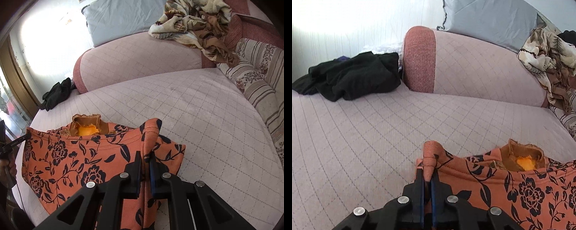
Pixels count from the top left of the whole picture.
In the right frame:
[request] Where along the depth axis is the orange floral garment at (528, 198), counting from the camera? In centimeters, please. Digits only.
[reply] 17.3
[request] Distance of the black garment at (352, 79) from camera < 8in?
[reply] nope
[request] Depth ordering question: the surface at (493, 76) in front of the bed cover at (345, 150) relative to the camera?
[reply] nope
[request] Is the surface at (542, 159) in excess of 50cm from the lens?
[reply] nope
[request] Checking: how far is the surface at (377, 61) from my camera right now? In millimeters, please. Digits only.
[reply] 370
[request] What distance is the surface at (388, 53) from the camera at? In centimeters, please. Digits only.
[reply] 40.6
